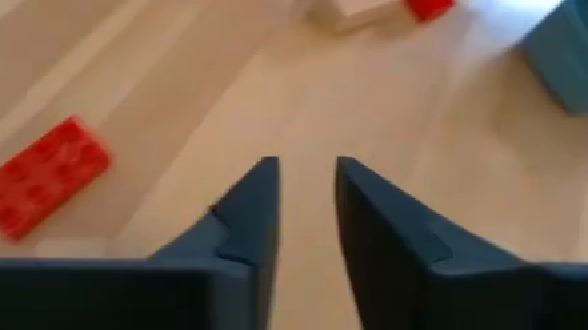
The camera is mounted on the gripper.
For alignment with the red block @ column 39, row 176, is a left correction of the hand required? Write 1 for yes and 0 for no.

1

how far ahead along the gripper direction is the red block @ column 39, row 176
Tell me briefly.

Still 9.8 centimetres.

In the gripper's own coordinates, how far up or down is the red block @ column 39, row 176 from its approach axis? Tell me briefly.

It's 5.4 centimetres down in the gripper's frame.

